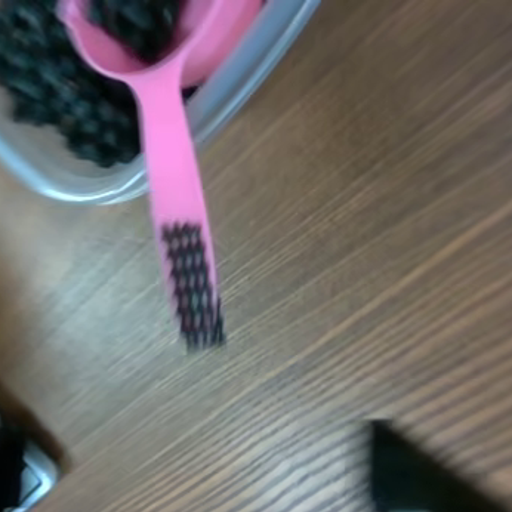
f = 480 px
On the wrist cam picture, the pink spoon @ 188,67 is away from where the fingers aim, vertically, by 65 mm up.
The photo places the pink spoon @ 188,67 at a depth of 150 mm.
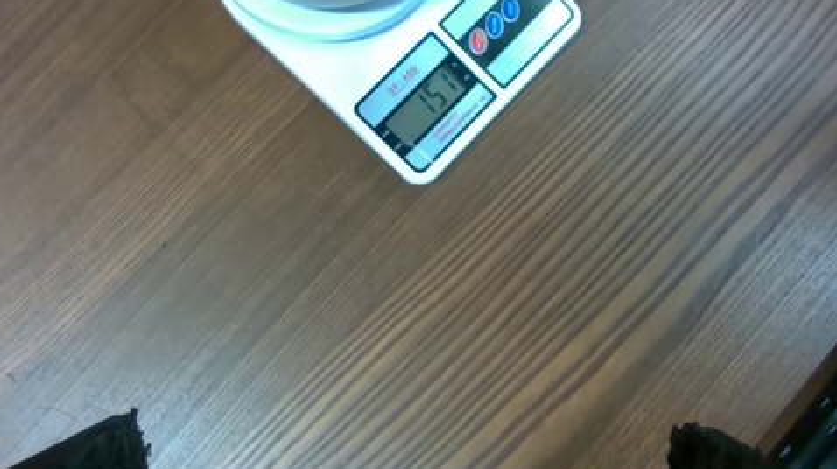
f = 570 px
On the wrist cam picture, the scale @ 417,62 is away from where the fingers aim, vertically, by 25 mm up.
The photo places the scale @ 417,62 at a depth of 332 mm.
